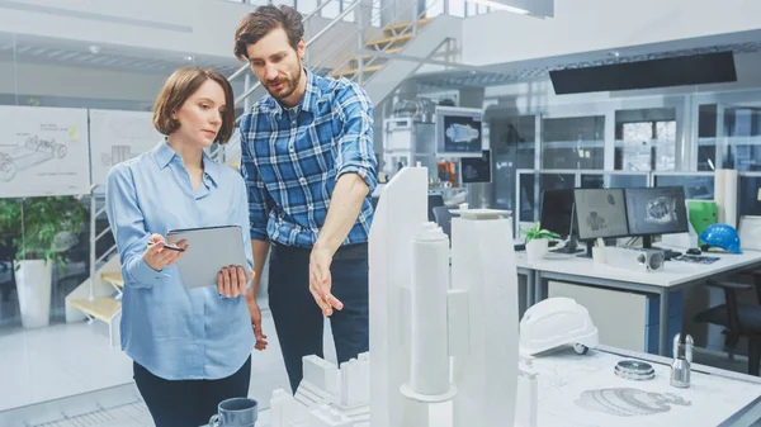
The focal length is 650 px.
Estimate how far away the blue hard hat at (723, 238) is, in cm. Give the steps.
Endpoints: (699, 236), (740, 247)
True size ≈ 28.8 cm
Apparent size = √((740 - 699)² + (247 - 236)²) = 42 px
Distance from the camera = focal length · true size / apparent size = 650 · 28.8 / 42 = 445.7 cm
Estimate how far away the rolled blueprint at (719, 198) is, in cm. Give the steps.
Endpoints: (719, 169), (719, 222)
True size ≈ 38.8 cm
Apparent size = 222 - 169 = 53 px
Distance from the camera = focal length · true size / apparent size = 650 · 38.8 / 53 = 475.8 cm
